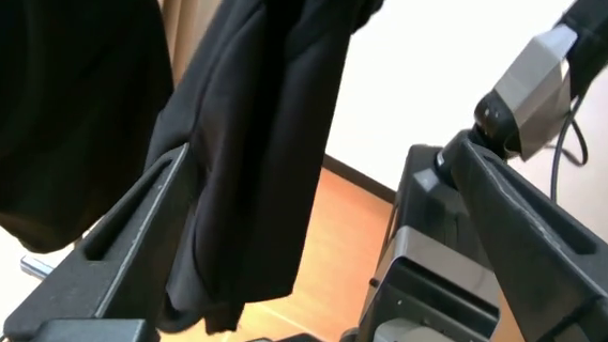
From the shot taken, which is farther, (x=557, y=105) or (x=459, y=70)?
(x=459, y=70)

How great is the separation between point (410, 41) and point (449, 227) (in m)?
0.981

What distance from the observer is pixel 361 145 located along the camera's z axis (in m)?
1.586

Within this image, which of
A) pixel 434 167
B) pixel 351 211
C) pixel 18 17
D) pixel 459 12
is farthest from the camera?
pixel 351 211

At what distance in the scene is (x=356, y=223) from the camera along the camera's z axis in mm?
1594

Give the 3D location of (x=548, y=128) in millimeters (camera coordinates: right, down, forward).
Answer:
(312, -54, 440)

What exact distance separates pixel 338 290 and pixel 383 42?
96.4 centimetres

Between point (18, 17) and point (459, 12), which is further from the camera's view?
point (459, 12)

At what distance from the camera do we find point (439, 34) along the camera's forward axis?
122.0 cm

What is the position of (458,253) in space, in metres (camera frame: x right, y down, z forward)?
(0.201, 0.108, 0.451)

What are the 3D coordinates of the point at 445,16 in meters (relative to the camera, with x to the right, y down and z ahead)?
(0.487, -0.534, 1.184)

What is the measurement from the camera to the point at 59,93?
350 mm

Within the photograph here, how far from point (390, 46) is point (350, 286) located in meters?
0.943

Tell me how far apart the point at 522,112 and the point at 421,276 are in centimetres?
23.5

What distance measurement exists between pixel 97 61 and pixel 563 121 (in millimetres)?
548

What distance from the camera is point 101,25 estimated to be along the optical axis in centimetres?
33.2

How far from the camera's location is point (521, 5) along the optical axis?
1100 mm

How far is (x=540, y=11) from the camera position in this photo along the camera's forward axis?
109.3 cm

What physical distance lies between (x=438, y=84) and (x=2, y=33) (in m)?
1.302

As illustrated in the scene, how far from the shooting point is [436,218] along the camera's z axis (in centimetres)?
48.2

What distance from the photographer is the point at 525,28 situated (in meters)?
1.129

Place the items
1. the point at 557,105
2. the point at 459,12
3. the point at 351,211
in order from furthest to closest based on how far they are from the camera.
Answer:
1. the point at 351,211
2. the point at 459,12
3. the point at 557,105
